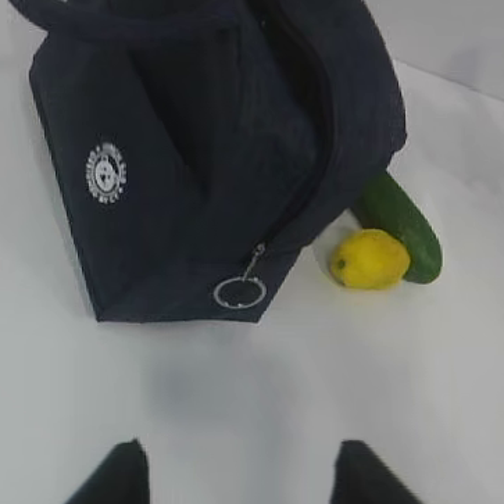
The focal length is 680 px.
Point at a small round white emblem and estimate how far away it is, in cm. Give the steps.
Position in the image: (107, 172)
Opposite edges: (106, 143), (106, 204)
Span in pixels = 204 - 143 = 61 px
Physical span ≈ 3.5 cm
Distance from the camera = focal length * physical span / span in pixels = 680 * 3.5 / 61 = 39.0 cm
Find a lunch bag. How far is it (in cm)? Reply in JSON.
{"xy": [203, 154], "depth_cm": 33.2}
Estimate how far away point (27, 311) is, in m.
0.40
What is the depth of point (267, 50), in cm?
33.1
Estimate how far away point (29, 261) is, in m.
0.42
